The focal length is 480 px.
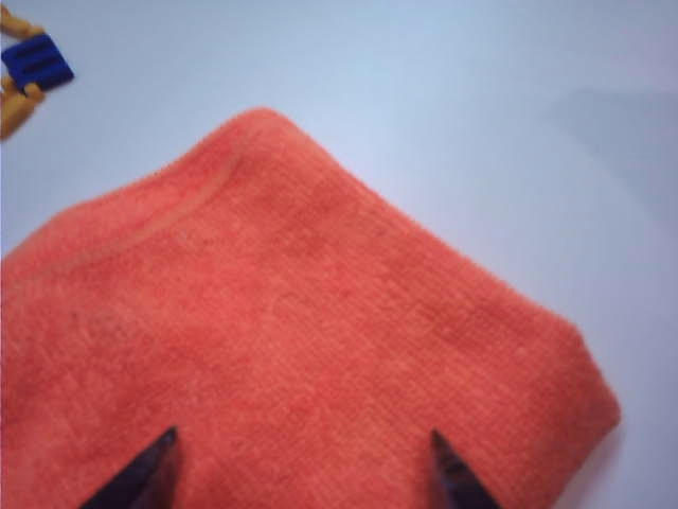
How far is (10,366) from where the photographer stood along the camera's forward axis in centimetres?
12.4

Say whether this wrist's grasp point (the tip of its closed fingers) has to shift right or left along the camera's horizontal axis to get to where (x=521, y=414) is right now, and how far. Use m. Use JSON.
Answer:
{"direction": "right", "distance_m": 0.051}

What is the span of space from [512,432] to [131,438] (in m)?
0.091

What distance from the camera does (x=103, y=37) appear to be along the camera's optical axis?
0.758 ft

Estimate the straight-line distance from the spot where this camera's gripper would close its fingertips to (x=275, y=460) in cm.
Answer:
2.2

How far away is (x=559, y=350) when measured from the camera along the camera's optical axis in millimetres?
124

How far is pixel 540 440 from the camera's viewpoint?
114 mm

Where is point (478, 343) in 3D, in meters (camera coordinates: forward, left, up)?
(0.128, -0.035, -0.023)

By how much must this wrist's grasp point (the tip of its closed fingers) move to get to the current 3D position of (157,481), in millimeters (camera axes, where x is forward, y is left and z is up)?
(-11, 24, -1)

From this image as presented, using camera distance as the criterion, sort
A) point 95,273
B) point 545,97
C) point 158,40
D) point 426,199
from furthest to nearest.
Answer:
point 158,40 → point 545,97 → point 426,199 → point 95,273

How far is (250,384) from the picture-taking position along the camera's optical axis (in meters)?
0.126

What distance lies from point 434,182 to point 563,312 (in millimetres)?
62

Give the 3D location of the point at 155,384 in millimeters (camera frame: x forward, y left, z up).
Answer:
(123, 49, -33)

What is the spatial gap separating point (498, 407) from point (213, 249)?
96mm

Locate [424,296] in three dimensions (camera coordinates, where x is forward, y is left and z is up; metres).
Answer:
(0.137, -0.022, -0.012)

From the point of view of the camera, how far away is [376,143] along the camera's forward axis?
187mm

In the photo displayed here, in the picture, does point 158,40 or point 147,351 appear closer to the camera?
point 147,351

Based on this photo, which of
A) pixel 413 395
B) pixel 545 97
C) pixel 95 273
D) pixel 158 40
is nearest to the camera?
pixel 413 395

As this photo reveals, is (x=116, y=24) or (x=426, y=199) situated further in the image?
(x=116, y=24)

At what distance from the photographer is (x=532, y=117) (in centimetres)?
19.1

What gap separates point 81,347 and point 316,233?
0.073m

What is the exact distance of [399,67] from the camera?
8.30 inches

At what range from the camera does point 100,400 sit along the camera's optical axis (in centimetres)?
12.1

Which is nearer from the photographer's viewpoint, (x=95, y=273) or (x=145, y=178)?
(x=95, y=273)

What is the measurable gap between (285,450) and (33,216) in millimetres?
129

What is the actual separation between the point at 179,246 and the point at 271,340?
0.046 m
